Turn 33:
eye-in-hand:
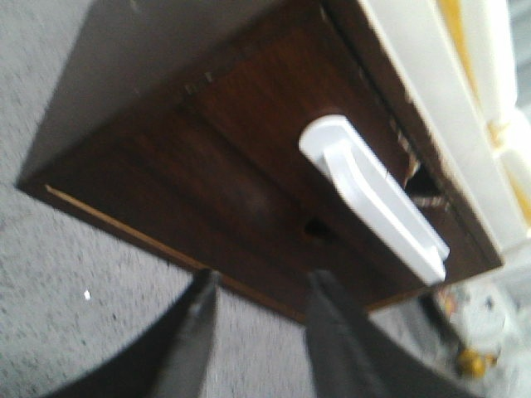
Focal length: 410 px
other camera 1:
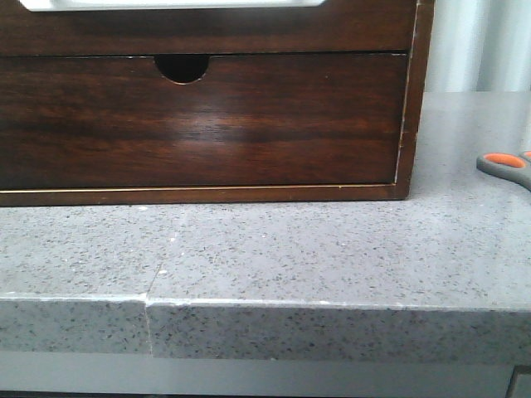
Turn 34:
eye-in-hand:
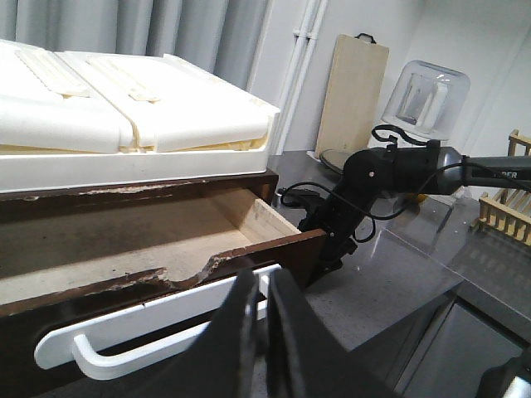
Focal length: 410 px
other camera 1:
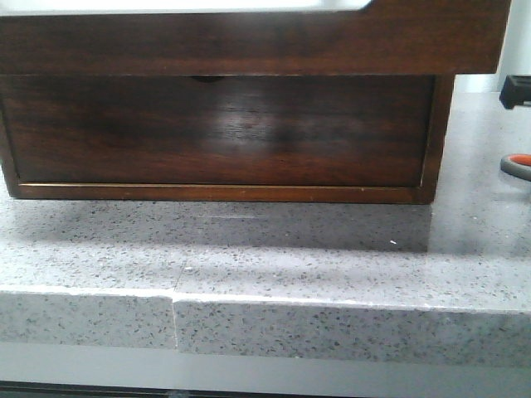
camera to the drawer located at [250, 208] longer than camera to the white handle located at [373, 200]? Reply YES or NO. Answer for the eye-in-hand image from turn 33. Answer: YES
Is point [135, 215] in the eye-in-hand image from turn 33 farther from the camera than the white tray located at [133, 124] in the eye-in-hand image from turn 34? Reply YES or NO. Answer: NO
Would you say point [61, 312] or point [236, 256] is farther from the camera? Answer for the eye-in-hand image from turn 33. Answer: point [236, 256]
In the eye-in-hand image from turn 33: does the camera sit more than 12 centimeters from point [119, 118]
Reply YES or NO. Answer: YES
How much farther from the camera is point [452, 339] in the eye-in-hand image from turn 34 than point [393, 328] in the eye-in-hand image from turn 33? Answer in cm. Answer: 18.0
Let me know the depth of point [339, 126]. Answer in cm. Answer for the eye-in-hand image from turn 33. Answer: 21.6
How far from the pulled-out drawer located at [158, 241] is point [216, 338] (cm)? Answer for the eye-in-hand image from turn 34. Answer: 37.1
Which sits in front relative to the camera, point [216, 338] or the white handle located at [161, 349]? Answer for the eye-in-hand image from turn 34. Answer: point [216, 338]
